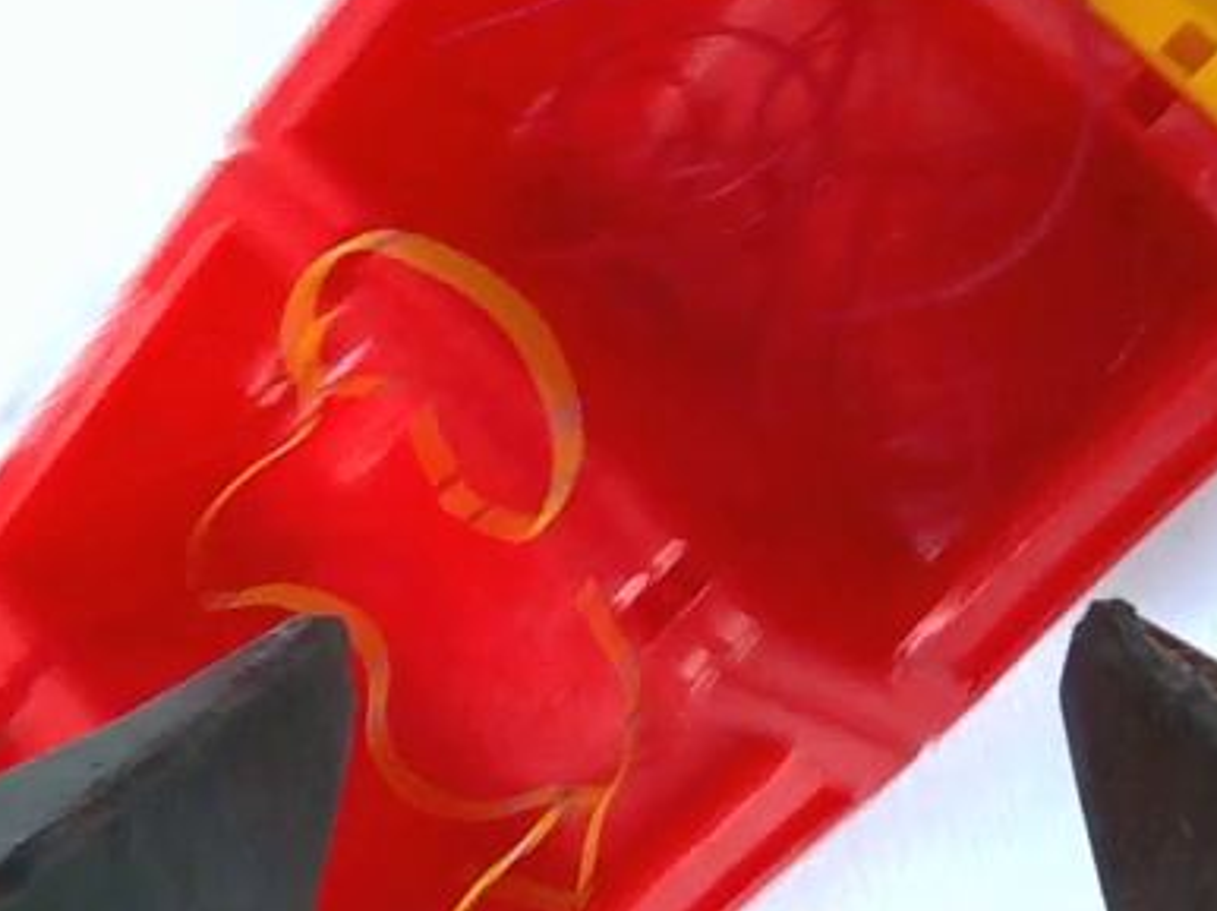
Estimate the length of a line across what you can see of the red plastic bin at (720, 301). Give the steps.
Actual span ≈ 18.1 cm
Edges: (161, 247), (876, 787)
Apparent span = sqrt((876 - 161)^2 + (787 - 247)^2) = 896 px
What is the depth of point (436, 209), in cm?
29.0
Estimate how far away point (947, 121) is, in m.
0.297
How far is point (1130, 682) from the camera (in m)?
0.128
